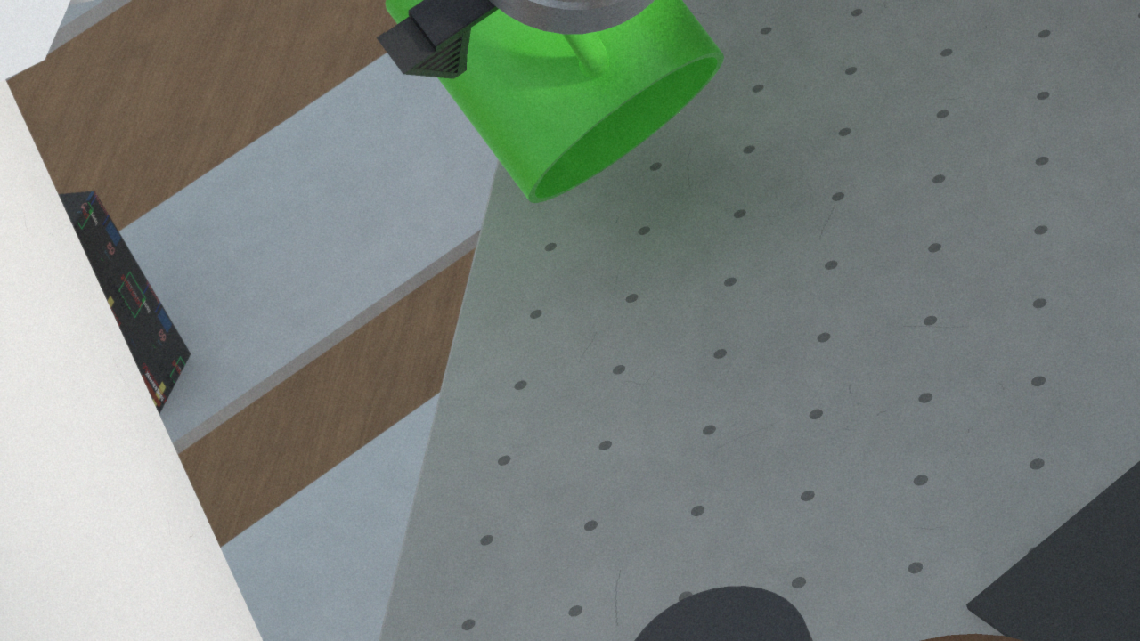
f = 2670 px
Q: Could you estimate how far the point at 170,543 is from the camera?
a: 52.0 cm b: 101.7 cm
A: a
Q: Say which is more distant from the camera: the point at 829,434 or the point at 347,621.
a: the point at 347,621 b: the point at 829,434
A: a
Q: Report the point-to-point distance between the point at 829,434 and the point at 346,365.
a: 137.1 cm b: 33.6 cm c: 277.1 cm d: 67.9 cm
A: a
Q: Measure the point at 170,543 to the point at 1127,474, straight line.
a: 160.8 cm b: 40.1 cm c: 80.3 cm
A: b
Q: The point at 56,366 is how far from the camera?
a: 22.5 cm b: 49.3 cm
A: b
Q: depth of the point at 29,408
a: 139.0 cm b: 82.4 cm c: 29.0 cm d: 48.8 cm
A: d
